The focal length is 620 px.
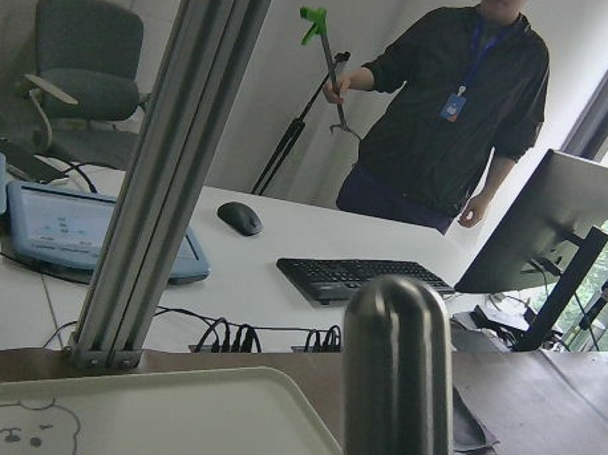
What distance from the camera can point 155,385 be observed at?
645mm

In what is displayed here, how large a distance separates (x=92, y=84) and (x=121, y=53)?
172 millimetres

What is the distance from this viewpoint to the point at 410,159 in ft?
6.739

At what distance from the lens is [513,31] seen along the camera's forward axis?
1.998 metres

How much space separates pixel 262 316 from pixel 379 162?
3.908 feet

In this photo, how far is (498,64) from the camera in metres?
1.985

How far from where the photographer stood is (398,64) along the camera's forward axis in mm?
2123

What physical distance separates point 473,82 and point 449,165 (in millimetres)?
275

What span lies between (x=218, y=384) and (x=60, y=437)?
0.602 feet

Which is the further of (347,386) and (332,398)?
(332,398)

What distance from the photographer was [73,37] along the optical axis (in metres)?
2.200

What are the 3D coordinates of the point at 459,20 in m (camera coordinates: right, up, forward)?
(0.518, 0.689, 2.036)

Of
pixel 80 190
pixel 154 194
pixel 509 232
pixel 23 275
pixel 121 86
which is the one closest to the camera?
pixel 154 194

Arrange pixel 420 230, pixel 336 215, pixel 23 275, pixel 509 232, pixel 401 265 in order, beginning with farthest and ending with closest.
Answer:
1. pixel 420 230
2. pixel 336 215
3. pixel 401 265
4. pixel 509 232
5. pixel 23 275

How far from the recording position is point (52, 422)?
21.95 inches

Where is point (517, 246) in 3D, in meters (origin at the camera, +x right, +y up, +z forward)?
(0.412, -0.036, 1.168)

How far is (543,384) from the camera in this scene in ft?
3.371

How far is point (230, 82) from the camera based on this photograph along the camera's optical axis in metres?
0.539

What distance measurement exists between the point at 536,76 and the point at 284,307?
1380 mm

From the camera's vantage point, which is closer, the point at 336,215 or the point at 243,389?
the point at 243,389

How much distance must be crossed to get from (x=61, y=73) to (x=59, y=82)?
0.034 meters

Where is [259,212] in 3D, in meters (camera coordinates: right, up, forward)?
(-0.103, 0.034, 1.452)

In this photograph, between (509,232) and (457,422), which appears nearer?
(457,422)
